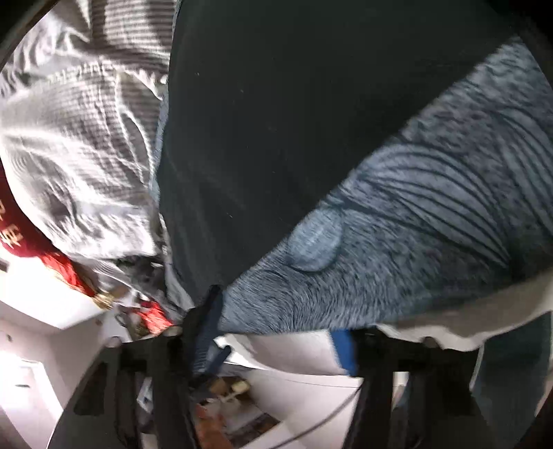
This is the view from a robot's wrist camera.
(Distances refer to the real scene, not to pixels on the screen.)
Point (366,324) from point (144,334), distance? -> approximately 354.0cm
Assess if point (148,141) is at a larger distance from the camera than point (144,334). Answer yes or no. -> no
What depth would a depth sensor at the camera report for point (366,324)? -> approximately 8.1cm
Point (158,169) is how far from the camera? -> approximately 36.8cm
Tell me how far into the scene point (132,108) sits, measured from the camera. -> approximately 27.8cm
